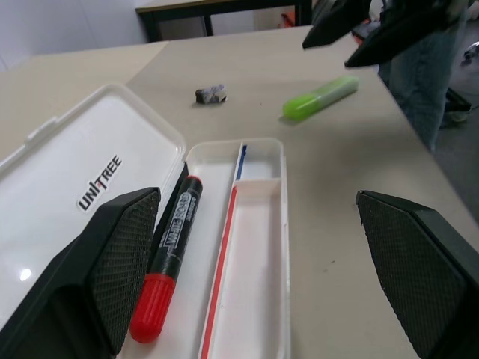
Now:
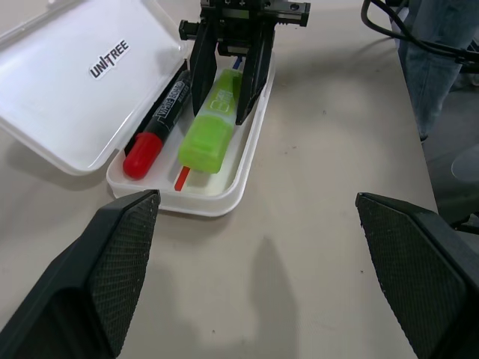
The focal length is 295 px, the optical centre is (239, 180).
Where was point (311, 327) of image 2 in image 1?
out of view
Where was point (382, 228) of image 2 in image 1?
on the gripper
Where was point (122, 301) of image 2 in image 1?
on the gripper
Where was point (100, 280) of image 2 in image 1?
on the gripper
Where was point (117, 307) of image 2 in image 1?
on the gripper
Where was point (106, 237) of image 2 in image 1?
on the gripper
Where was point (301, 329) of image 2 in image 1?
out of view
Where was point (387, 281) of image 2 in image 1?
on the gripper
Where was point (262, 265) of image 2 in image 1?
out of view
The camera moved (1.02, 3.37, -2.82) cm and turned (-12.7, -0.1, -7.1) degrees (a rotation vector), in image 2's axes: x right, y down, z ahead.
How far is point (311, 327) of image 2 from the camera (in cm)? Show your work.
In image 1: out of view, so can't triangulate
Depth by eye ≈ 15.0 cm
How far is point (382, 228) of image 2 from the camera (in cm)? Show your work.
In image 1: it moves with the camera, so can't triangulate
Depth by eye ≈ 8.6 cm
